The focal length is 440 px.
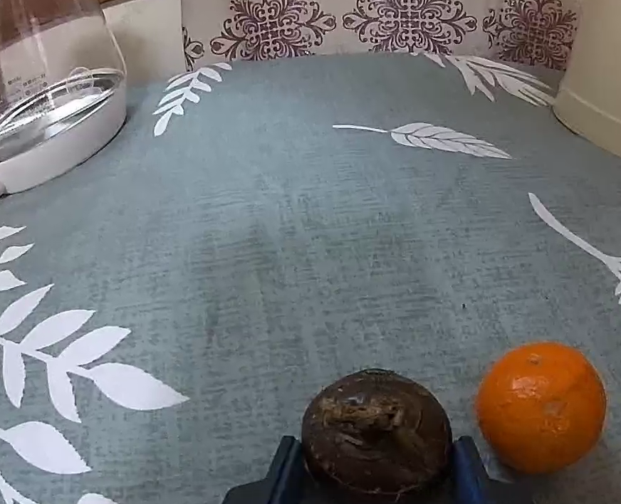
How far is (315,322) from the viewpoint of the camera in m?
0.16

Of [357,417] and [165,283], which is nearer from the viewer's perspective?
[357,417]

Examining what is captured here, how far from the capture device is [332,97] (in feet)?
1.07

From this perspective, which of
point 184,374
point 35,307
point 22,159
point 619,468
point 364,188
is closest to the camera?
point 619,468

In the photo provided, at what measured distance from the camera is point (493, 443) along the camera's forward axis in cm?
10.7

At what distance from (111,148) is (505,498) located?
1.079 feet

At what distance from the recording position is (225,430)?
0.13 meters

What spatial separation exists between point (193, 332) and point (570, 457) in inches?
5.36

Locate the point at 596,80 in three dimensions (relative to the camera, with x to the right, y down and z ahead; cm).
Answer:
(21.4, -14.9, 27.5)

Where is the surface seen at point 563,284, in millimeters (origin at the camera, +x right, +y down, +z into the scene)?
(109, 10, 168)

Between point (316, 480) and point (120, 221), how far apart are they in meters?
0.17

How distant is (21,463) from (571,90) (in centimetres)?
42.7

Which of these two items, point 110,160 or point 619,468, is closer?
point 619,468

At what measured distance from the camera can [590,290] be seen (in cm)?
16.5

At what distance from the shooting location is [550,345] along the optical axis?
4.43 inches

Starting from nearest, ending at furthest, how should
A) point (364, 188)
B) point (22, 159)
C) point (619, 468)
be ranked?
point (619, 468)
point (364, 188)
point (22, 159)

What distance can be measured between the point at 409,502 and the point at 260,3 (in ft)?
1.56

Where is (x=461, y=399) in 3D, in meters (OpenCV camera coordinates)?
(0.050, 0.048, 0.132)

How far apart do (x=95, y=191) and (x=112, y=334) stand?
5.08 inches

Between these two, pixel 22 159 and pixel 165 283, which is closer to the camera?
pixel 165 283

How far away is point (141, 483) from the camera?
4.59 inches

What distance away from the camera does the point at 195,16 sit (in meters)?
0.40

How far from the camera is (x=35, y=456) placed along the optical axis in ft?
0.41
